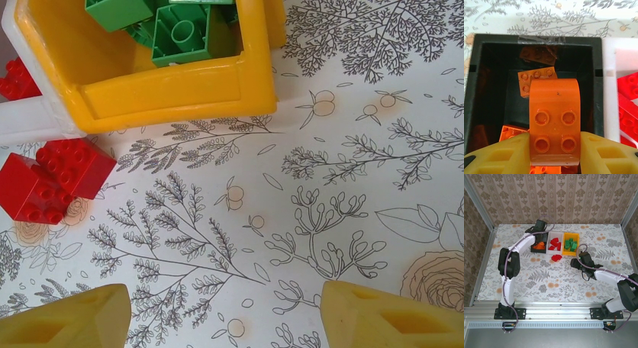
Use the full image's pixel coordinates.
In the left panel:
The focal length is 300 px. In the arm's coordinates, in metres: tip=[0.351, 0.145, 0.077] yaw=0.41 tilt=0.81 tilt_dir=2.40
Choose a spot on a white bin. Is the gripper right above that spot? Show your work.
White bin: at (14, 126)
Where the gripper would land: (273, 285)
Error right in the image ≈ -0.157 m
Error up in the image ≈ 0.101 m
Image right, in the arm's axes = (cos(yaw), sin(yaw)) = (cos(0.41), sin(0.41)) = (0.917, 0.399)
Image up, in the arm's axes = (-sin(yaw), cos(yaw)) = (-0.399, 0.917)
Move = error right × image right + error up × image up = -0.157 × (0.917, 0.399) + 0.101 × (-0.399, 0.917) = (-0.184, 0.030) m
Target = tip + move = (0.351, 0.145) + (-0.184, 0.030) = (0.167, 0.175) m
Distance to move = √((-0.184)² + 0.030²) = 0.186 m
Lined up (within 0.02 m)? 0.186 ≥ 0.02, so no
